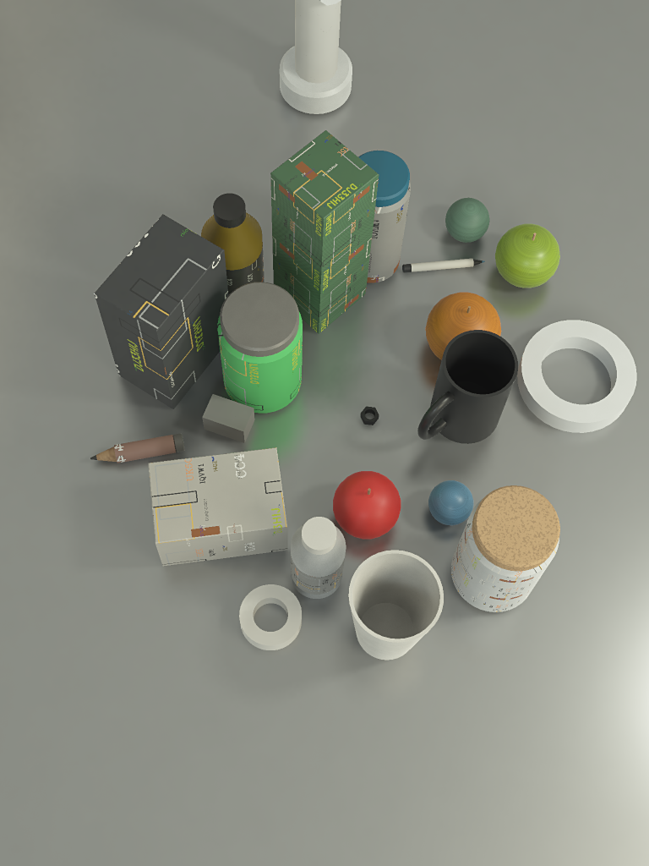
distance from camera to the box near column 218, row 506 - 1.051 meters
direct distance the bottle near column 317, row 558–the box near column 218, row 506 - 0.109 meters
viewer distance to the marker near column 143, row 449 - 1.127 meters
the spot at pixel column 293, row 374 depth estimate - 1.116 meters
d(the marker near column 143, row 449, the cup near column 394, row 602) - 0.282 meters
depth at the bottle near column 317, row 558 - 1.004 meters
Euclidean distance the spot at pixel column 398, row 474 to the spot at pixel column 124, row 355 - 0.289 meters
